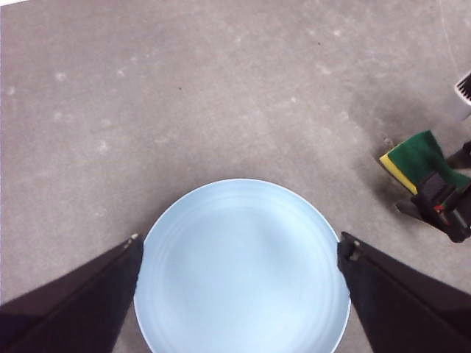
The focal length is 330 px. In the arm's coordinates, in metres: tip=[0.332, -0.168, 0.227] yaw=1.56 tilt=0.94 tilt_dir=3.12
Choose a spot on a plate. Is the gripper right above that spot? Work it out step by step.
Plate: pixel (241, 277)
Where the gripper would land: (239, 333)
Error right in the picture ≈ 0.001 m
Error up in the picture ≈ 0.050 m
Picture right, in the arm's axes = (cos(yaw), sin(yaw)) = (cos(1.56), sin(1.56)) = (0.011, 1.000)
Picture up, in the arm's axes = (-sin(yaw), cos(yaw)) = (-1.000, 0.011)
Move = error right × picture right + error up × picture up = 0.001 × (0.011, 1.000) + 0.050 × (-1.000, 0.011) = (-0.050, 0.002) m
Goal = tip + move = (0.332, -0.168) + (-0.050, 0.002) = (0.282, -0.166) m
Distance to move = √((-0.050)² + 0.002²) = 0.050 m
Lined up (within 0.02 m)? 0.050 ≥ 0.02, so no
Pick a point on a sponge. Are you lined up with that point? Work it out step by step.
Sponge: pixel (419, 157)
Where the gripper would land: (239, 333)
Error right in the picture ≈ 0.204 m
Error up in the picture ≈ 0.176 m
Picture right, in the arm's axes = (cos(yaw), sin(yaw)) = (cos(1.56), sin(1.56)) = (0.011, 1.000)
Picture up, in the arm's axes = (-sin(yaw), cos(yaw)) = (-1.000, 0.011)
Move = error right × picture right + error up × picture up = 0.204 × (0.011, 1.000) + 0.176 × (-1.000, 0.011) = (-0.174, 0.206) m
Goal = tip + move = (0.332, -0.168) + (-0.174, 0.206) = (0.158, 0.038) m
Distance to move = √((-0.174)² + 0.206²) = 0.270 m
Lined up (within 0.02 m)? 0.270 ≥ 0.02, so no
